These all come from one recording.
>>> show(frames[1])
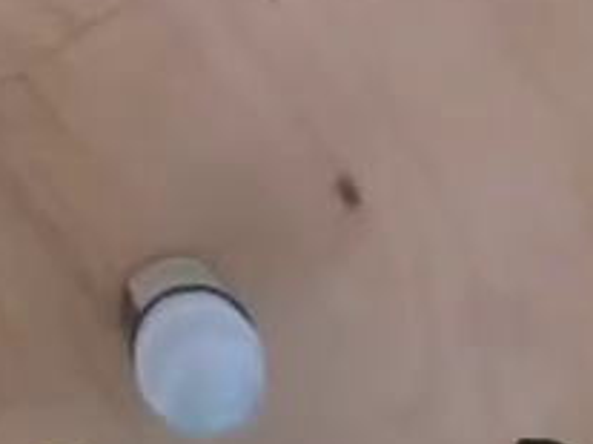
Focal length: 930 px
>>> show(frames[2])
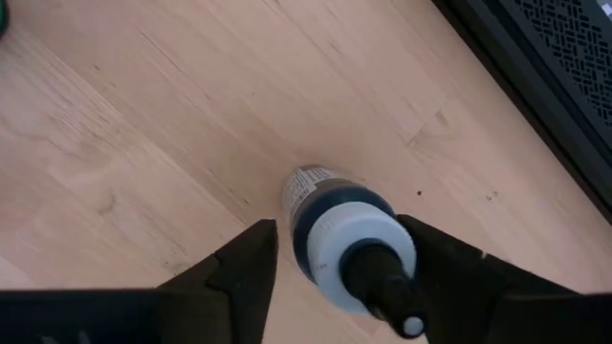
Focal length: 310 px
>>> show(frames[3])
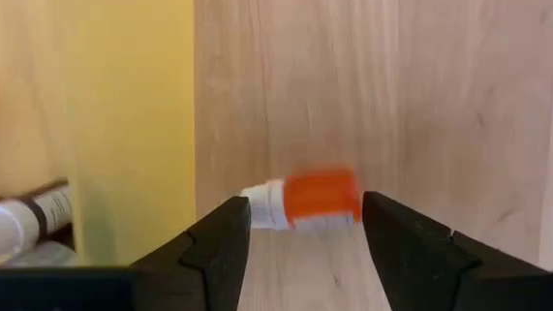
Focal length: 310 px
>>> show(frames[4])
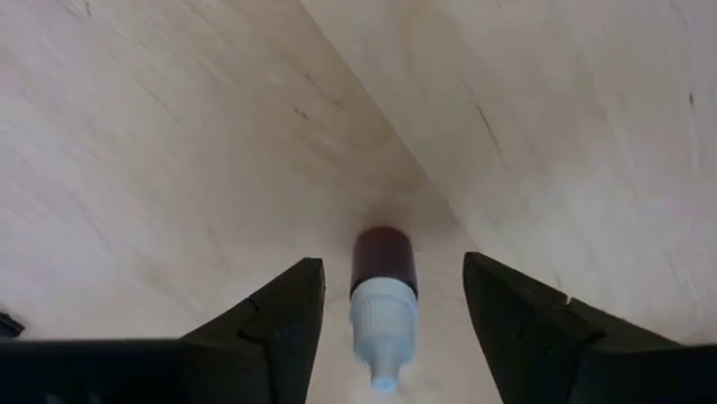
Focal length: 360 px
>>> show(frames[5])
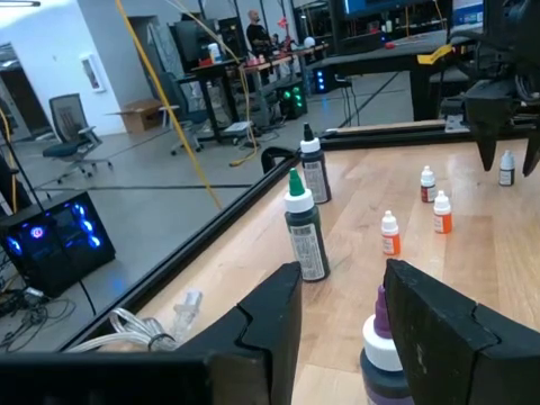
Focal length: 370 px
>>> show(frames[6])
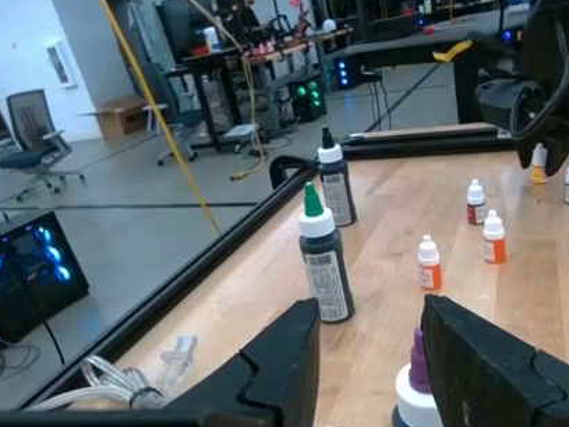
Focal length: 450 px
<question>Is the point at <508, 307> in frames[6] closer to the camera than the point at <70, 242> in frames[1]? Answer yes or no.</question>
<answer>no</answer>
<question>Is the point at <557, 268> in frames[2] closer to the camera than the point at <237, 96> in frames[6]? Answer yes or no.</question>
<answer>yes</answer>
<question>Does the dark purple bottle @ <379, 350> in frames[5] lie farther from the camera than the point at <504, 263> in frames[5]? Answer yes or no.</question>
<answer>no</answer>
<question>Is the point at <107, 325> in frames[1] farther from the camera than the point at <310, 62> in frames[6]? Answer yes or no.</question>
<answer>no</answer>
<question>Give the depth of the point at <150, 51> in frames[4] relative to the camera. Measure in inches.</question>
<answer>3.6</answer>
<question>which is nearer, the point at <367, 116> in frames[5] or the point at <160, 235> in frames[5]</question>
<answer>point at <160, 235> in frames[5]</answer>
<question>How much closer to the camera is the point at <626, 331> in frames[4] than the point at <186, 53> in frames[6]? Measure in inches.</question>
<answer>153.9</answer>
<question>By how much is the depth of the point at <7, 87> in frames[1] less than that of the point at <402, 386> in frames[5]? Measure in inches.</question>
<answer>2.3</answer>
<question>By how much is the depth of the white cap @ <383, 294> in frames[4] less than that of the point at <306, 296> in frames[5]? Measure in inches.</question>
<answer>10.7</answer>
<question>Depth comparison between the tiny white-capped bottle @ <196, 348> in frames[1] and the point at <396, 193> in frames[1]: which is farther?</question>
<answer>point at <396, 193> in frames[1]</answer>
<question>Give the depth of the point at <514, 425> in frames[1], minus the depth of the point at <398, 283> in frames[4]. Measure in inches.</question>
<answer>2.9</answer>
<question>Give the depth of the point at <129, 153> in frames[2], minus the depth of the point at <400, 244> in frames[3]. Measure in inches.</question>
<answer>2.9</answer>
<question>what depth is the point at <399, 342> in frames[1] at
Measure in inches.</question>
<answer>6.4</answer>
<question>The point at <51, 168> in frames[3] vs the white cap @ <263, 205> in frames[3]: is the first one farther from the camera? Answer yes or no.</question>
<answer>yes</answer>
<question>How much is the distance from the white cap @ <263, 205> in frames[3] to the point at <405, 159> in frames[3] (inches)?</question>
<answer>2.0</answer>
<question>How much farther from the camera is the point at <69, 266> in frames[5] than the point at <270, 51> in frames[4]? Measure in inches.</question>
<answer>85.5</answer>
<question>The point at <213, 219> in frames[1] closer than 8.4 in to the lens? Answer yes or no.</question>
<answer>yes</answer>
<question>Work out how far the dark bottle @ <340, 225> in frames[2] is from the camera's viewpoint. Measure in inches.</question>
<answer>2.9</answer>
